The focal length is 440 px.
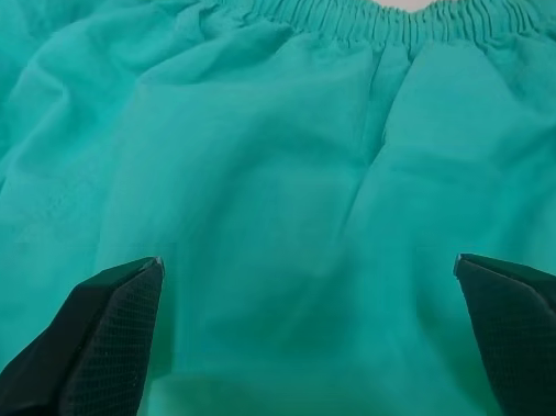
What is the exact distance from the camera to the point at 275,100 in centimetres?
13.1

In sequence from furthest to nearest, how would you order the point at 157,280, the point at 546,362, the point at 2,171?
the point at 2,171, the point at 157,280, the point at 546,362

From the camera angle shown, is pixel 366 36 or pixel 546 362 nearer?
pixel 546 362

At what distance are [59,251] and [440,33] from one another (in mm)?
139

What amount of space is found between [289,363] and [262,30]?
112 millimetres

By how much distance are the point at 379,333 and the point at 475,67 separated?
0.285 ft

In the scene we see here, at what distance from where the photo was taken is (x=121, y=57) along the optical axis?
156mm

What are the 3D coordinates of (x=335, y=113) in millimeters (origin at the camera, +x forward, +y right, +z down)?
(133, 17, -29)

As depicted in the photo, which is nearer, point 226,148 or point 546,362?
point 546,362

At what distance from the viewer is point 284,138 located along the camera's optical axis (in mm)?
127

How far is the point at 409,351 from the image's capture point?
0.350 ft

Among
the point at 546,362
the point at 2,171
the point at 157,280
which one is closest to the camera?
the point at 546,362

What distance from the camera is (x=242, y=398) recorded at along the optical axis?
10.2cm

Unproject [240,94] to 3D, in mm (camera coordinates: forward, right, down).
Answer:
(134, -12, -34)

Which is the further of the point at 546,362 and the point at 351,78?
the point at 351,78

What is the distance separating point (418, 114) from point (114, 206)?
0.092 m

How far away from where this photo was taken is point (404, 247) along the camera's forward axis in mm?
117

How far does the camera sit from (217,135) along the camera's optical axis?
0.122 m

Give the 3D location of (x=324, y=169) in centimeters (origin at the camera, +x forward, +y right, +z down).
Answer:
(12.5, 1.3, -1.1)

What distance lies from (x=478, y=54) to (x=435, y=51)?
0.013m

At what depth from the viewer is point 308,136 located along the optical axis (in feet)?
0.421

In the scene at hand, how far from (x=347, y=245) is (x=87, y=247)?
72 mm

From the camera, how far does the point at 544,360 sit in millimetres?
71
